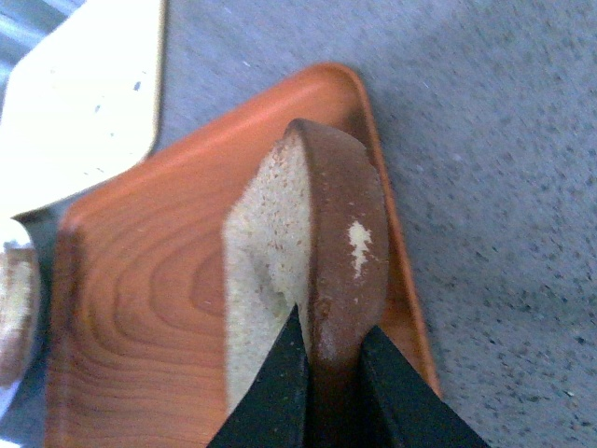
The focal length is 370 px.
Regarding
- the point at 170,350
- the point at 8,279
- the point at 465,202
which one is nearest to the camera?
the point at 465,202

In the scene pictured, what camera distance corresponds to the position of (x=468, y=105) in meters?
0.170

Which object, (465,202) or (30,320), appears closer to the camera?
(465,202)

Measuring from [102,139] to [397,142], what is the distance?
0.935ft

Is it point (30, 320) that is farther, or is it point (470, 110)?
point (30, 320)

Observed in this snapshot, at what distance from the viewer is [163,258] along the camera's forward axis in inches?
10.37

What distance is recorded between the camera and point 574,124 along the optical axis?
0.146 m

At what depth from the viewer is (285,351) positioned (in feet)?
0.249

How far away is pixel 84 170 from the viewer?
13.81 inches

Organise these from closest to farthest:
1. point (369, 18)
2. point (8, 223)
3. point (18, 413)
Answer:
point (369, 18) → point (18, 413) → point (8, 223)

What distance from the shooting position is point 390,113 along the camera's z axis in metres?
0.190

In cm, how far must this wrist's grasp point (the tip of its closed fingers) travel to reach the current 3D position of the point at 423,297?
8.0

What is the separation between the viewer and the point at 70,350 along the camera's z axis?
1.009 ft

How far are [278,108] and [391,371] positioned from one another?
0.622 feet

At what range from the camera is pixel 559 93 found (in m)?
0.151

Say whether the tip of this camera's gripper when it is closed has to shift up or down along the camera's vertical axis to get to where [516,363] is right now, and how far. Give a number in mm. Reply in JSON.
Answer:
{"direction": "down", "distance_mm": 30}

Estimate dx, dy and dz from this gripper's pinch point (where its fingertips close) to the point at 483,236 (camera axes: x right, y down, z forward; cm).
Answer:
(7.0, -1.9, 5.6)

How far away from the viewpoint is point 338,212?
0.082m

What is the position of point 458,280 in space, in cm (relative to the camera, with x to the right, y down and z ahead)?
(6.8, 2.2, 15.8)

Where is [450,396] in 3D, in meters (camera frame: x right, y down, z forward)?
(0.062, 0.069, 0.151)

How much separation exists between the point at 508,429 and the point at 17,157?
54.6 centimetres

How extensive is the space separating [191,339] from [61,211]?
0.735ft

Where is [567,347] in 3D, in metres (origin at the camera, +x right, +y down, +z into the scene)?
(0.098, 0.044, 0.134)

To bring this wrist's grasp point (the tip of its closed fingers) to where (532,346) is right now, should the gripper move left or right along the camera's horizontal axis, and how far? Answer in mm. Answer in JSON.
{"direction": "right", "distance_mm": 81}

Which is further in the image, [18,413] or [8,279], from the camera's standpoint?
[18,413]

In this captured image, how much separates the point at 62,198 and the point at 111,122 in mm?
93

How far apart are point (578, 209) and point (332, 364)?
0.408 feet
